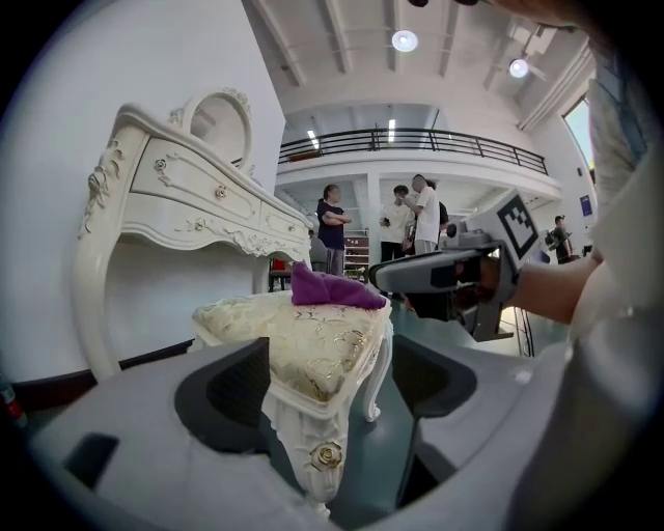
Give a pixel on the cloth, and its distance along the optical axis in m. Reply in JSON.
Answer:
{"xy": [333, 290], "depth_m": 0.230}

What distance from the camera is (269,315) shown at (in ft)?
0.538

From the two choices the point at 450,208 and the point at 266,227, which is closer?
the point at 266,227

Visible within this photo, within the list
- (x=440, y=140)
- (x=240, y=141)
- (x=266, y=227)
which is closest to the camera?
(x=266, y=227)

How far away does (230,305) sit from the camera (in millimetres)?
191

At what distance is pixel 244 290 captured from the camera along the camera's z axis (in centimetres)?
98.8

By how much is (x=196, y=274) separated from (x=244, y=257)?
368 millimetres

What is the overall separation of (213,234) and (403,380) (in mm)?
447

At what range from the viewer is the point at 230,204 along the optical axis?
38.7cm

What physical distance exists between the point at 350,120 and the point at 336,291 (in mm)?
5076

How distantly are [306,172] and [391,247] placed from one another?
93.78 inches

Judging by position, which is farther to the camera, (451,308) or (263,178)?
(263,178)

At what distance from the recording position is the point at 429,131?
2.844 meters

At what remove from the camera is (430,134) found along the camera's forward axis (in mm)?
2859

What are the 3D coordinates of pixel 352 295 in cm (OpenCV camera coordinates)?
(2.9, 4.9, 23.2)

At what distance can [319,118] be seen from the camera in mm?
3466

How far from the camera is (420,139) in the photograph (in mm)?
3021

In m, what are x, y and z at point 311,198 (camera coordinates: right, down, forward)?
(-0.592, -1.793, 4.184)
